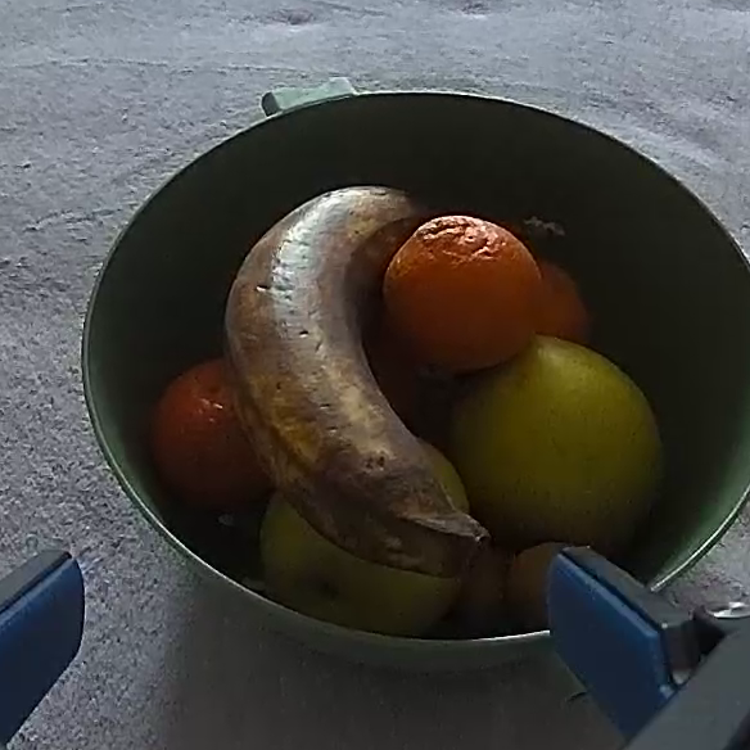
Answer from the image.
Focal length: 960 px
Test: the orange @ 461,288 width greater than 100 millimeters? Nope
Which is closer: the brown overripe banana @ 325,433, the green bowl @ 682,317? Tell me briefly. Closer: the brown overripe banana
